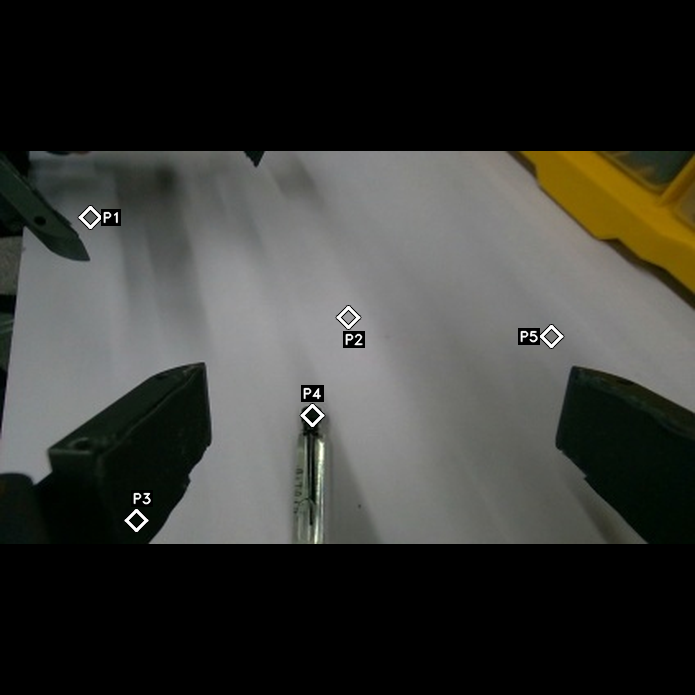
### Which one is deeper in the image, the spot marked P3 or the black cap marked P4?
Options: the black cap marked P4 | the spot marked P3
the black cap marked P4

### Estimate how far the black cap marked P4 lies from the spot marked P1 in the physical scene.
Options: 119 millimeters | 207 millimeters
207 millimeters

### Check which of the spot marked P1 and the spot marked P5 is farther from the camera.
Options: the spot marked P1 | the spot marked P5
the spot marked P1

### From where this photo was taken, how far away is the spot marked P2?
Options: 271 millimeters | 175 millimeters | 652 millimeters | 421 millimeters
175 millimeters

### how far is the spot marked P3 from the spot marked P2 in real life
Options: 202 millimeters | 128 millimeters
128 millimeters

